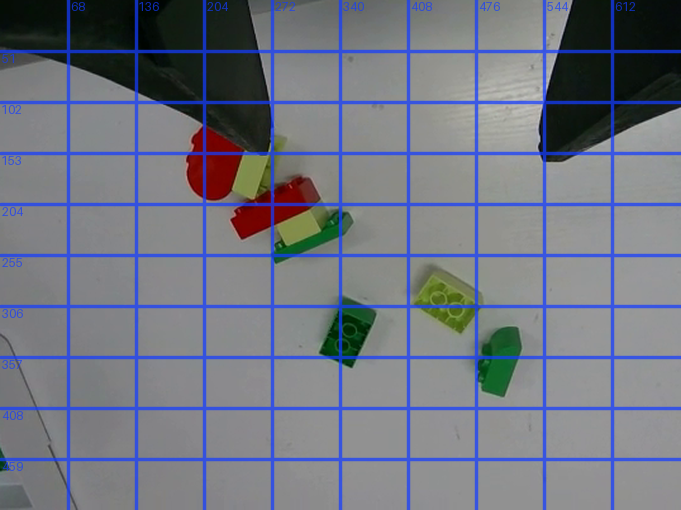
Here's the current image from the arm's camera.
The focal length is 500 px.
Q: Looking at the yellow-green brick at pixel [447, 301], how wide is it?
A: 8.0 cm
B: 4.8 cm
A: B: 4.8 cm
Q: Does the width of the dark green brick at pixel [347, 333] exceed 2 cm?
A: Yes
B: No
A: A: Yes
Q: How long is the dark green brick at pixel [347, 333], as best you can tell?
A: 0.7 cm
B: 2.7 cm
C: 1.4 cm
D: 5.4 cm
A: D: 5.4 cm
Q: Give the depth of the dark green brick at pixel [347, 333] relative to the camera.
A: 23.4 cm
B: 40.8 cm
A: B: 40.8 cm
